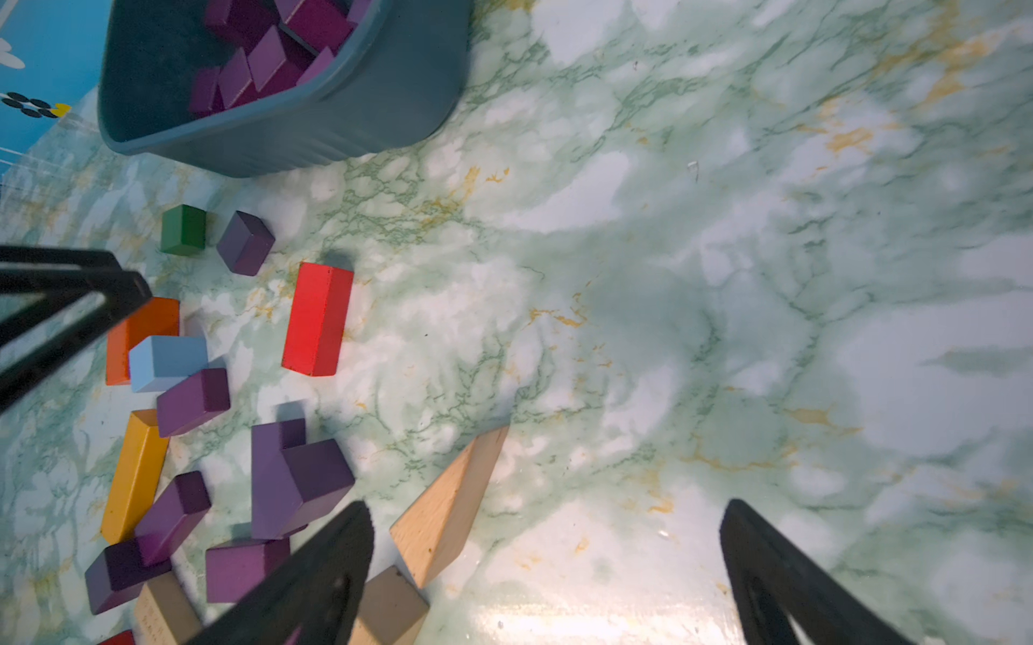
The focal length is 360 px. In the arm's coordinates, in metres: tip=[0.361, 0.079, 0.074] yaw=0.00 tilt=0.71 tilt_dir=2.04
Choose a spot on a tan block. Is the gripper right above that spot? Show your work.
Tan block: pixel (432, 527)
Where the gripper would land: (592, 465)
Error right in the image ≈ -0.059 m
Error up in the image ≈ -0.022 m
Image right, in the arm's axes = (cos(yaw), sin(yaw)) = (cos(0.00), sin(0.00)) = (1.000, 0.000)
Image up, in the arm's axes = (-sin(yaw), cos(yaw)) = (0.000, 1.000)
Move = error right · image right + error up · image up = -0.059 · (1.000, 0.000) + (-0.022) · (0.000, 1.000) = (-0.059, -0.022) m
Goal = tip + move = (0.361, 0.079) + (-0.059, -0.022) = (0.302, 0.057) m
Distance to move = √((-0.059)² + (-0.022)²) = 0.063 m
Lined up (within 0.02 m)? 0.063 ≥ 0.02, so no
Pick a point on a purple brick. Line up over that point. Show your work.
Purple brick: pixel (177, 511)
Where the gripper would land: (592, 465)
Error right in the image ≈ -0.274 m
Error up in the image ≈ -0.050 m
Image right, in the arm's axes = (cos(yaw), sin(yaw)) = (cos(0.00), sin(0.00)) = (1.000, 0.000)
Image up, in the arm's axes = (-sin(yaw), cos(yaw)) = (0.000, 1.000)
Move = error right · image right + error up · image up = -0.274 · (1.000, 0.000) + (-0.050) · (0.000, 1.000) = (-0.274, -0.050) m
Goal = tip + move = (0.361, 0.079) + (-0.274, -0.050) = (0.087, 0.029) m
Distance to move = √((-0.274)² + (-0.050)²) = 0.279 m
Lined up to begin with (within 0.02 m)? 0.279 ≥ 0.02, so no
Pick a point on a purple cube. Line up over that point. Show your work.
Purple cube: pixel (116, 574)
Where the gripper would land: (592, 465)
Error right in the image ≈ -0.316 m
Error up in the image ≈ -0.089 m
Image right, in the arm's axes = (cos(yaw), sin(yaw)) = (cos(0.00), sin(0.00)) = (1.000, 0.000)
Image up, in the arm's axes = (-sin(yaw), cos(yaw)) = (0.000, 1.000)
Move = error right · image right + error up · image up = -0.316 · (1.000, 0.000) + (-0.089) · (0.000, 1.000) = (-0.316, -0.089) m
Goal = tip + move = (0.361, 0.079) + (-0.316, -0.089) = (0.045, -0.010) m
Distance to move = √((-0.316)² + (-0.089)²) = 0.328 m
Lined up to begin with (within 0.02 m)? 0.328 ≥ 0.02, so no
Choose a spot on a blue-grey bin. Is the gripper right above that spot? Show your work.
Blue-grey bin: pixel (382, 97)
Where the gripper would land: (592, 465)
Error right in the image ≈ -0.084 m
Error up in the image ≈ 0.151 m
Image right, in the arm's axes = (cos(yaw), sin(yaw)) = (cos(0.00), sin(0.00)) = (1.000, 0.000)
Image up, in the arm's axes = (-sin(yaw), cos(yaw)) = (0.000, 1.000)
Move = error right · image right + error up · image up = -0.084 · (1.000, 0.000) + 0.151 · (0.000, 1.000) = (-0.084, 0.151) m
Goal = tip + move = (0.361, 0.079) + (-0.084, 0.151) = (0.277, 0.230) m
Distance to move = √((-0.084)² + 0.151²) = 0.173 m
Lined up (within 0.02 m)? 0.173 ≥ 0.02, so no
